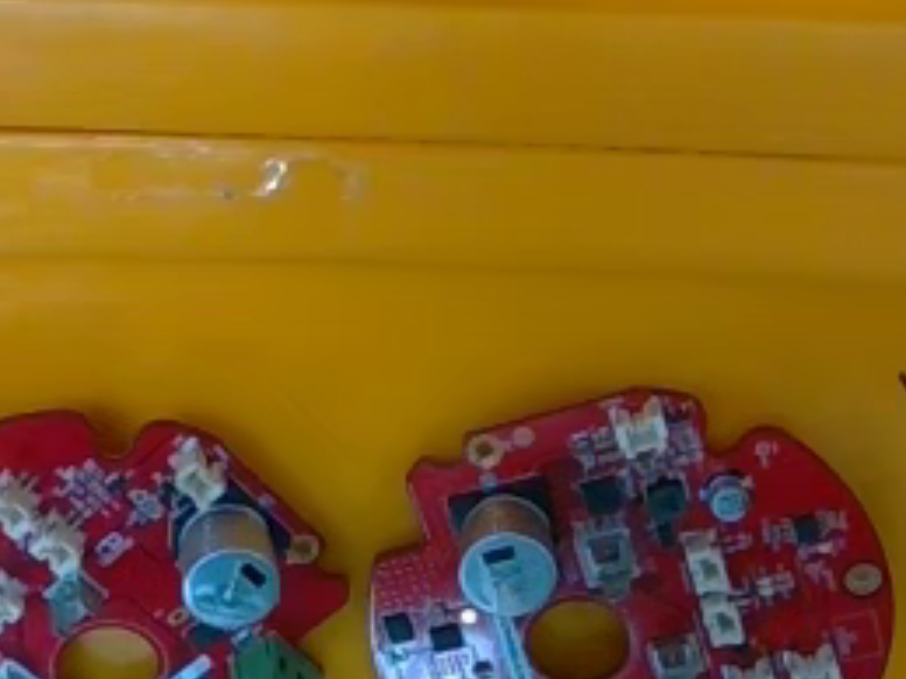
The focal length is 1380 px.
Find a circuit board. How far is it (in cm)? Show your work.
Pixel: (760, 596)
Opposite edges: (372, 616), (890, 616)
Size in the image = 890 − 372 = 518 px
True size ≈ 9.1 cm
Distance from the camera = focal length × true size / size in the image = 1380 × 9.1 / 518 = 24.2 cm
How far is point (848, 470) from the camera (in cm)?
24.6
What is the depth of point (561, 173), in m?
0.160
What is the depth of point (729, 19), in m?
0.154
